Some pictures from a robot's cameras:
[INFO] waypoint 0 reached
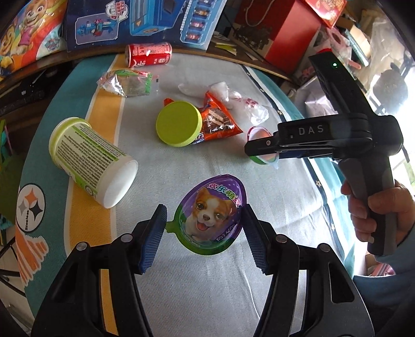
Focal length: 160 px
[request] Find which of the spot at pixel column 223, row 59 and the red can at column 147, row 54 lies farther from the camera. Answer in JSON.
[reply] {"estimate": "spot at pixel column 223, row 59"}
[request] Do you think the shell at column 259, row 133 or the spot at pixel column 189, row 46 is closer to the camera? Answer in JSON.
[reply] {"estimate": "shell at column 259, row 133"}
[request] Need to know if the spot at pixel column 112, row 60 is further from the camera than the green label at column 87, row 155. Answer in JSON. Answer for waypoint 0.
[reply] {"estimate": true}
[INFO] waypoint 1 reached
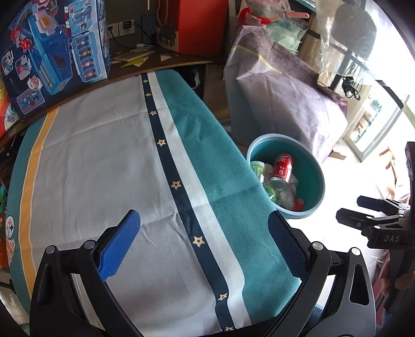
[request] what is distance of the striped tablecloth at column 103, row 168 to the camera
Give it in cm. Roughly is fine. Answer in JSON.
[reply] {"estimate_cm": 24}
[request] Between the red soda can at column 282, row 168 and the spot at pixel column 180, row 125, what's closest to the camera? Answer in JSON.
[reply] {"estimate": "spot at pixel column 180, row 125"}
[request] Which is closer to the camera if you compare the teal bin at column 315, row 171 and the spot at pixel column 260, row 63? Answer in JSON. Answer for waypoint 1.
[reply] {"estimate": "teal bin at column 315, row 171"}
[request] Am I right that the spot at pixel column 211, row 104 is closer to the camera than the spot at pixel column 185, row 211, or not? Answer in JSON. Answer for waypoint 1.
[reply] {"estimate": false}
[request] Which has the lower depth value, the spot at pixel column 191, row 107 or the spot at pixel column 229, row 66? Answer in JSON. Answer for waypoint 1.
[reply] {"estimate": "spot at pixel column 191, row 107"}
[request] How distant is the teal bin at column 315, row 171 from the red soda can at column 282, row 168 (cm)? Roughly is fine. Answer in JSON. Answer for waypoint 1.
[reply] {"estimate_cm": 10}
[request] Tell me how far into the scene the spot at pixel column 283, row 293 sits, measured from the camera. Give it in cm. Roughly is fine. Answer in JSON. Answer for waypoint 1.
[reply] {"estimate_cm": 17}
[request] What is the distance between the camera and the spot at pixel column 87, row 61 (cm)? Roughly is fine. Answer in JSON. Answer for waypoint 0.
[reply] {"estimate_cm": 24}
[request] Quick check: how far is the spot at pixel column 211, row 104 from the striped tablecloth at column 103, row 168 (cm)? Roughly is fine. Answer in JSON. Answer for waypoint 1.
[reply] {"estimate_cm": 58}
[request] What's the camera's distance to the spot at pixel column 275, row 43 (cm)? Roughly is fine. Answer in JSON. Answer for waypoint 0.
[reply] {"estimate_cm": 42}
